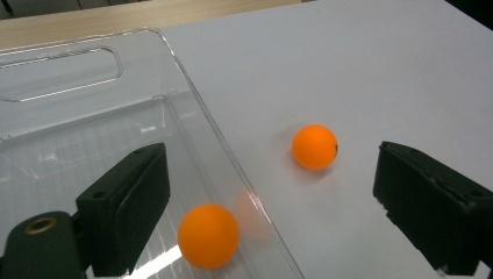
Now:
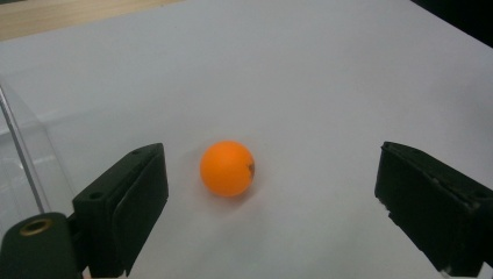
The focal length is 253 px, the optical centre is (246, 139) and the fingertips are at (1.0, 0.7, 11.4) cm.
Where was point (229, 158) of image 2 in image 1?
[318, 138]
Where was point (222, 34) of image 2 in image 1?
[300, 38]
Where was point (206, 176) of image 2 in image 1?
[297, 151]
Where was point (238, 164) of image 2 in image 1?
[326, 143]
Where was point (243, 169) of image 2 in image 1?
[329, 148]
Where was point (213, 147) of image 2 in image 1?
[304, 128]
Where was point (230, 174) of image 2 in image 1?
[319, 151]
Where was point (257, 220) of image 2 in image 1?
[333, 193]
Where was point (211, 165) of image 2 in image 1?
[304, 142]
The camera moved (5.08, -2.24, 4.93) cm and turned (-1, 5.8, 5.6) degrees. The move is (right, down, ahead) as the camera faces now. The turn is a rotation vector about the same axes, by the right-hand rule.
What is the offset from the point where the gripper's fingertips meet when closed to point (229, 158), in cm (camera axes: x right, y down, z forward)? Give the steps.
Same point in image 1: (318, 138)
Lens distortion: small
Corrected for the turn = (318, 138) rotated by (1, -5.8, -5.6) degrees = (290, 128)
Shift in x = 290 - 229 = 61 px
Pixels from centre = 290 - 246 = 44 px
Depth = (focal length × move right - pixels from centre × move ahead) / shift = (253 × 5.08 - 44 × 4.93) / 61 = (1285.24 - 216.92) / 61 = 1068.32 / 61 = 17.5 cm
Right of the camera = (x - centre x) × depth / focal length = (229 - 246) × 17.5 / 253 = -1.2 cm
Down from the camera = (y - centre y) × depth / focal length = (158 - 139) × 17.5 / 253 = 1.3 cm
Offset = (right, down, depth) - fingertips = (-1.2, 1.3, 17.5) - (1.0, 0.7, 11.4) = (-2.2, 0.6, 6.1) cm
Would closing now pinch that exact spot? no
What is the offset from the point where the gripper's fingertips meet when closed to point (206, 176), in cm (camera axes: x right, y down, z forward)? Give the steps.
Same point in image 1: (297, 151)
Lens distortion: small
Corrected for the turn = (297, 151) rotated by (1, -5.8, -5.6) degrees = (272, 143)
Shift in x = 272 - 206 = 66 px
Pixels from centre = 272 - 246 = 26 px
Depth = (focal length × move right - pixels from centre × move ahead) / shift = (253 × 5.08 - 26 × 4.93) / 66 = (1285.24 - 128.18) / 66 = 1157.06 / 66 = 17.5 cm
Right of the camera = (x - centre x) × depth / focal length = (206 - 246) × 17.5 / 253 = -2.8 cm
Down from the camera = (y - centre y) × depth / focal length = (176 - 139) × 17.5 / 253 = 2.6 cm
Offset = (right, down, depth) - fingertips = (-2.8, 2.6, 17.5) - (1.0, 0.7, 11.4) = (-3.8, 1.9, 6.1) cm
Would closing now pinch that exact spot? no
